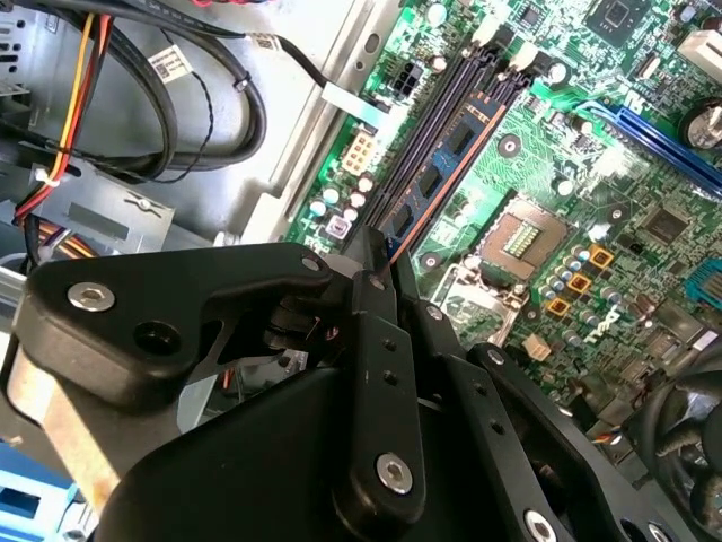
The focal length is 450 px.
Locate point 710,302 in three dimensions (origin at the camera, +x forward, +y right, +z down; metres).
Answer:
(0.251, 0.199, 0.018)

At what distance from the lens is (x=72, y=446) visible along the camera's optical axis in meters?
0.063

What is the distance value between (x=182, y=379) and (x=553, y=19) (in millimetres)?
223

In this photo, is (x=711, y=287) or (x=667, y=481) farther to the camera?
(x=711, y=287)

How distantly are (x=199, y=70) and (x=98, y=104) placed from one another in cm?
5.5

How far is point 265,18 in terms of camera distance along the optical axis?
21.7 centimetres

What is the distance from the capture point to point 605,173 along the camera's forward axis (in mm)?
237

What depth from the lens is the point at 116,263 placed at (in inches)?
3.00

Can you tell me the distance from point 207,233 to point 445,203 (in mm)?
139

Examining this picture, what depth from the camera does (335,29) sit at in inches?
8.62

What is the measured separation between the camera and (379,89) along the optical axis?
0.217 meters

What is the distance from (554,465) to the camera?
0.092 meters

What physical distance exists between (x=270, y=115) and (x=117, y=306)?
0.620 ft

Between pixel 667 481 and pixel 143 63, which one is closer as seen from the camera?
pixel 143 63

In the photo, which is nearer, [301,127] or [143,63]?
[143,63]

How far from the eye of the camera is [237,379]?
9.68 inches

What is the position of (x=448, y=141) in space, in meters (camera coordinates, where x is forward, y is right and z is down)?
(0.223, 0.044, -0.064)

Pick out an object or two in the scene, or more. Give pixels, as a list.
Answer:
- ram [446,171]
